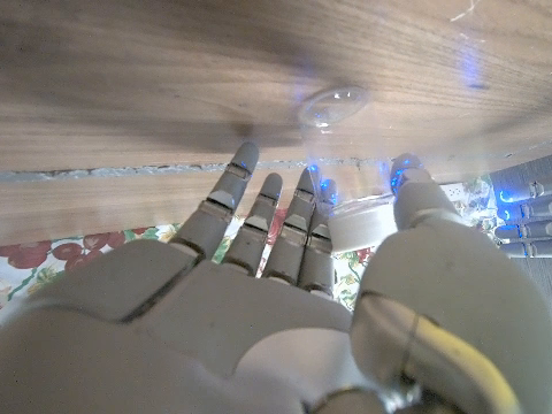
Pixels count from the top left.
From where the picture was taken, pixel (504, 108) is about 19 cm away.
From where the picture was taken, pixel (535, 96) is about 17 cm away.
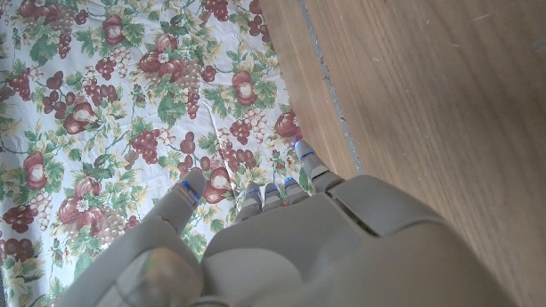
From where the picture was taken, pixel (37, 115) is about 52 cm away.
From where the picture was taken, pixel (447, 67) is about 13 cm away.
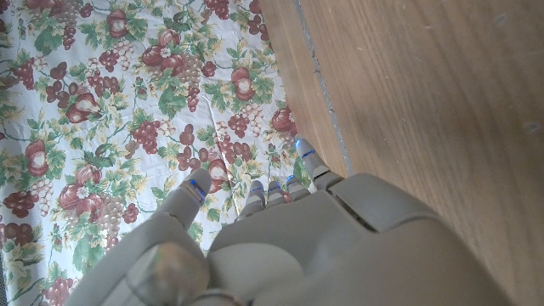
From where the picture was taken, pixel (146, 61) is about 55 cm away.
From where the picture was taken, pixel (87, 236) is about 49 cm away.
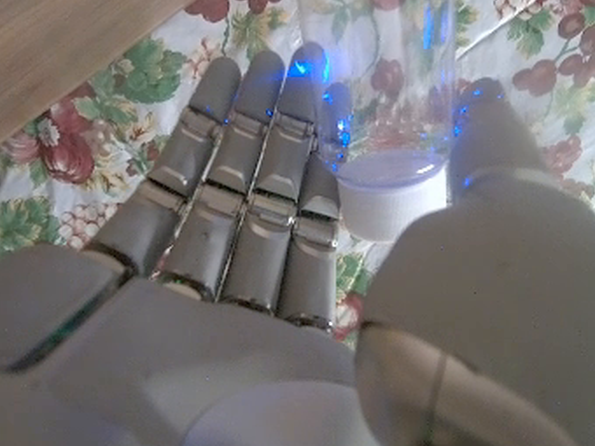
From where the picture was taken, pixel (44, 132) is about 48 cm away.
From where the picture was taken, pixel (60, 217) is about 51 cm away.
